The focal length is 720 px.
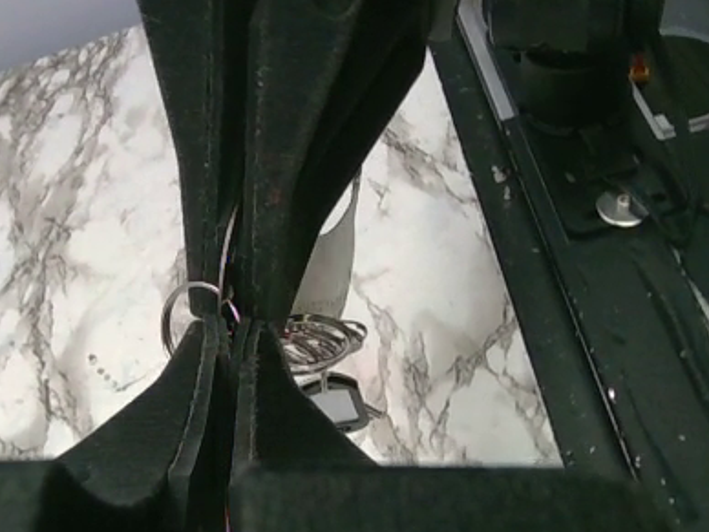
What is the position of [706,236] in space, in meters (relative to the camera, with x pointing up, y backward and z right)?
(0.017, -0.423, 0.195)

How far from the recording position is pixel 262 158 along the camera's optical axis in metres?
0.131

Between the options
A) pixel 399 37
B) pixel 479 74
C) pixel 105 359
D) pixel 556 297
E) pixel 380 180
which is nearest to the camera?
pixel 399 37

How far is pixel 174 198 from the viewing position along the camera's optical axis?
0.539 metres

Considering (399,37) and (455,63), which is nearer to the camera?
(399,37)

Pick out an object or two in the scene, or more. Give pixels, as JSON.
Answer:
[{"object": "keyring", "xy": [167, 322]}, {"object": "keys", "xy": [322, 344]}]

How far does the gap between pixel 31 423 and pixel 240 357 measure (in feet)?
1.302

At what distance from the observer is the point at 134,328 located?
47.9cm

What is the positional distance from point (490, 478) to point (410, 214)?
45.0 centimetres

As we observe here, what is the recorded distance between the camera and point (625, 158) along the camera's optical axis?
45.6cm

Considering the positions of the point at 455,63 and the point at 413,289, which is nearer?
the point at 413,289

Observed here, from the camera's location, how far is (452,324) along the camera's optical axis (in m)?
0.430

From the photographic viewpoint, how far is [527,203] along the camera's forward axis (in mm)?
468

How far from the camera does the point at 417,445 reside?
394mm

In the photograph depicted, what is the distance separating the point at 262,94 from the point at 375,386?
31.2cm

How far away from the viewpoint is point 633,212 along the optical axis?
0.437 m

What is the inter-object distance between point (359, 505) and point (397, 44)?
0.139 metres

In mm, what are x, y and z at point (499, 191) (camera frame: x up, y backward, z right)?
(49, -478, 93)
